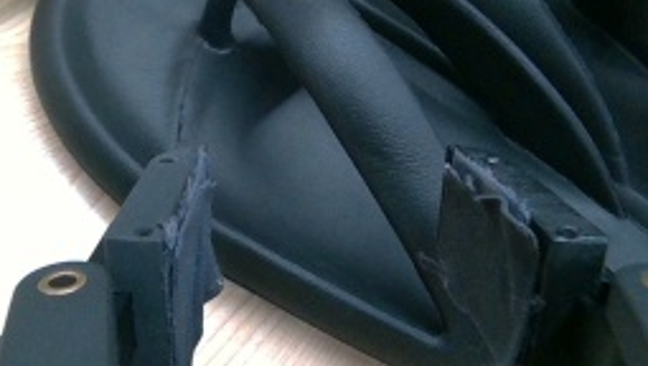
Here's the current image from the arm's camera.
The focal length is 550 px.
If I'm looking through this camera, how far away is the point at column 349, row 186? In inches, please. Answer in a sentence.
The distance from the camera to the point at column 349, row 186 comes out to 7.1 inches.

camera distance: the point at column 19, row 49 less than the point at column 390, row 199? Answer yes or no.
No.

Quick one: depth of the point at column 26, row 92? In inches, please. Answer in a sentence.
The point at column 26, row 92 appears at a camera distance of 6.8 inches.

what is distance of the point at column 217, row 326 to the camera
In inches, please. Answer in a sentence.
The estimated depth of the point at column 217, row 326 from the camera is 6.6 inches.

